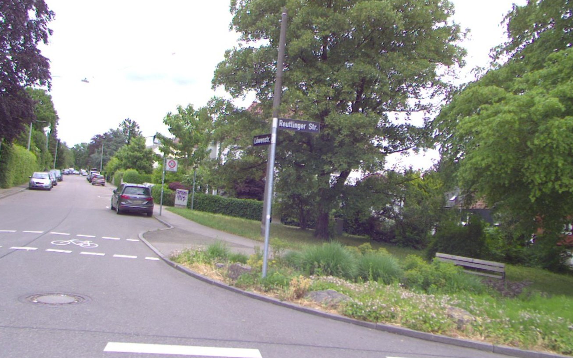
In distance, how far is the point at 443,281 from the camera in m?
9.38

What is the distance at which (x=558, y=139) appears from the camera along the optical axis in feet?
31.0

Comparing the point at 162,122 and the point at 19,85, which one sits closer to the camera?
the point at 19,85

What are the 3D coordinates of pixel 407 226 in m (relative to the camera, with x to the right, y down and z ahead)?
(7.66, 2.91, 27.24)

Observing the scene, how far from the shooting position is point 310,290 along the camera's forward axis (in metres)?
7.19

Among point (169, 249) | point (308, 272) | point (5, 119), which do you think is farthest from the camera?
point (5, 119)

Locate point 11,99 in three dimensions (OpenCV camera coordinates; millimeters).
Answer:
(-18621, -5161, 29624)

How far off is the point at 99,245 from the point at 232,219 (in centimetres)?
1533

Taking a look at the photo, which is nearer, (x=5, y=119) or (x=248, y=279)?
(x=248, y=279)

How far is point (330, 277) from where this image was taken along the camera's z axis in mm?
8954

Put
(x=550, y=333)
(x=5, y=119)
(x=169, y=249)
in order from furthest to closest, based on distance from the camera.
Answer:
1. (x=5, y=119)
2. (x=169, y=249)
3. (x=550, y=333)

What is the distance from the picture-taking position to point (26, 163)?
4361cm

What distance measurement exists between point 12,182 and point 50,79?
34.1 ft

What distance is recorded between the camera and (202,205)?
107ft

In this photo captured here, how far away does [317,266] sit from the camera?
27.8ft

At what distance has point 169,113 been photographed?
43801mm

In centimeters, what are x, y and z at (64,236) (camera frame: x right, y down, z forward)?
(-630, 157, 1211)

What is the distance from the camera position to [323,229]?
2217 centimetres

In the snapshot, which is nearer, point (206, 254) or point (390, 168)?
point (206, 254)

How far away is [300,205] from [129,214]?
1059cm

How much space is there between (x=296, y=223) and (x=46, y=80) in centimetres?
1979

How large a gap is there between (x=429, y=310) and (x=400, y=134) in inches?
569

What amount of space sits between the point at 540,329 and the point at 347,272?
3.83m
